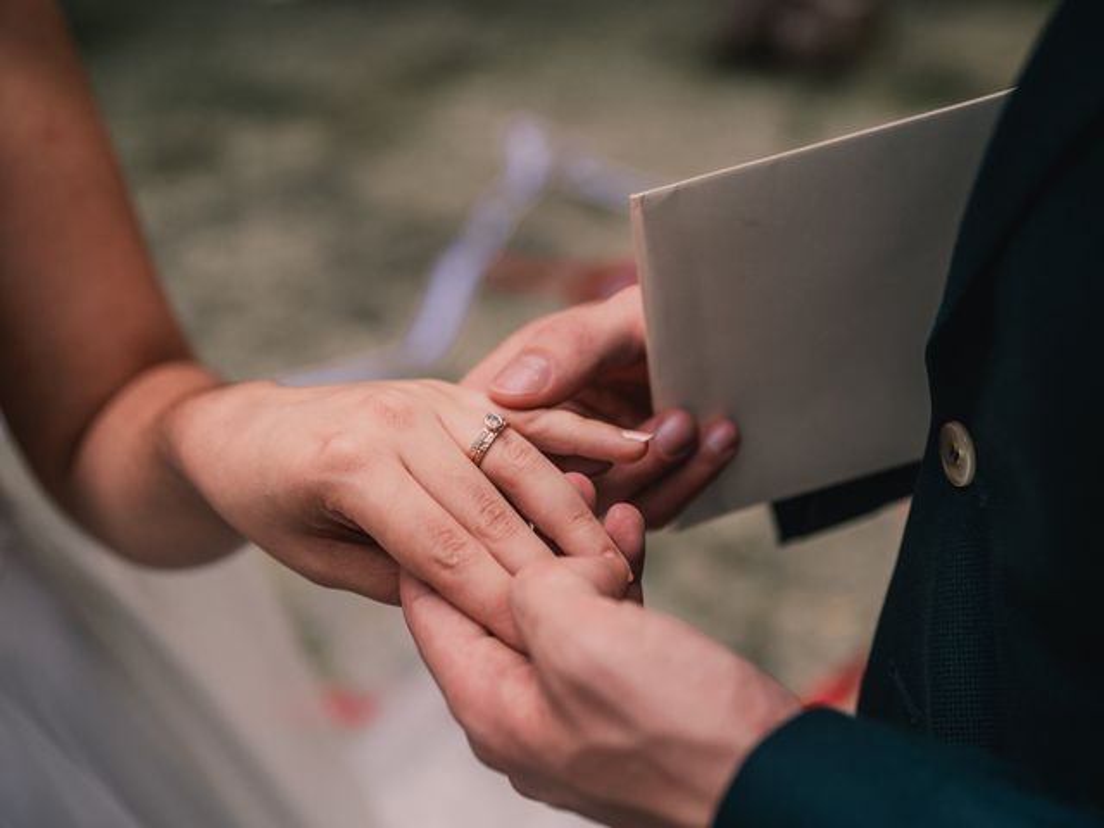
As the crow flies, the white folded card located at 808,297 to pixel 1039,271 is 13.1 cm.
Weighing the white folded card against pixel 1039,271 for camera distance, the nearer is pixel 1039,271.
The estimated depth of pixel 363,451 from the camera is 56.0 cm.
